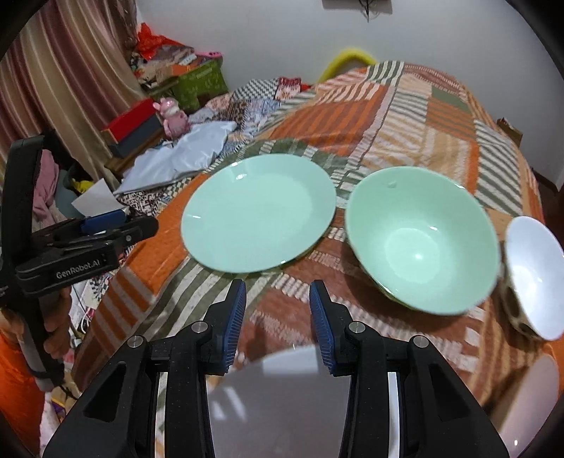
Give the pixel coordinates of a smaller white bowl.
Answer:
(532, 275)

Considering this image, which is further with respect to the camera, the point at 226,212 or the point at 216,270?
the point at 226,212

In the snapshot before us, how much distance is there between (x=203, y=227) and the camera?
248 millimetres

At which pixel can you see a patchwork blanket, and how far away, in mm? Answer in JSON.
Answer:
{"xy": [405, 116], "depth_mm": 313}

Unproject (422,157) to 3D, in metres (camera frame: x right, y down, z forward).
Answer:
(0.228, -0.120, 0.268)

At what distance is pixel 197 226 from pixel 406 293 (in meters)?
0.230

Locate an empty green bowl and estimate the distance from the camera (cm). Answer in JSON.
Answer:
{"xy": [423, 240], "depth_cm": 17.9}

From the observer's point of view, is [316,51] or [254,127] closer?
[254,127]

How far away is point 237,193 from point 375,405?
27.2 cm

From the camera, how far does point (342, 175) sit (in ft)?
0.848

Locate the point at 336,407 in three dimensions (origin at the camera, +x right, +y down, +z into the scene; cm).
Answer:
(4.1, 11.5, 10.7)

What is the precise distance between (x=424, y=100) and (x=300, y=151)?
1.070 feet

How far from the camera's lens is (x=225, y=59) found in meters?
1.242

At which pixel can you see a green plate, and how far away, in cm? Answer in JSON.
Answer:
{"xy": [257, 215], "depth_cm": 25.0}

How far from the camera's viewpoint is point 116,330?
0.183 m

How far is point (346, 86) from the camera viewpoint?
16.89 inches

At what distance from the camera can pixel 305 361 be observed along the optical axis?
0.122 m

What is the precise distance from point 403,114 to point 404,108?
26 millimetres

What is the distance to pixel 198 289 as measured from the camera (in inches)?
7.94

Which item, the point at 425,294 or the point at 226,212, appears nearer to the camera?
the point at 425,294

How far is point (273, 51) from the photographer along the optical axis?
1108 mm
